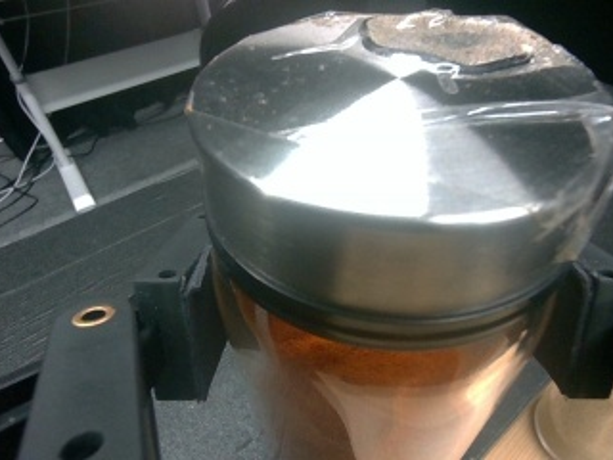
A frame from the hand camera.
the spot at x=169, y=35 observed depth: 193 cm
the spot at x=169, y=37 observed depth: 193 cm
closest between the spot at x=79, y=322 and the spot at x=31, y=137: the spot at x=79, y=322
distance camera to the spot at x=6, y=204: 167 cm
